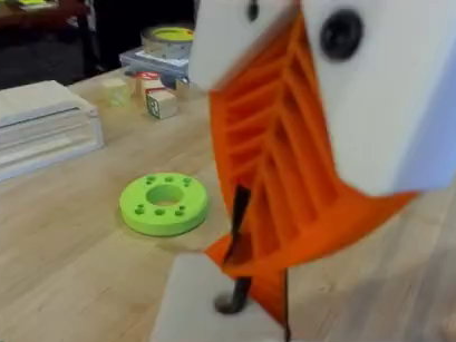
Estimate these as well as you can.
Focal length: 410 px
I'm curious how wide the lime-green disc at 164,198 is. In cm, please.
8.6cm

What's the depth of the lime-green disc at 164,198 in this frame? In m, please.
0.439m

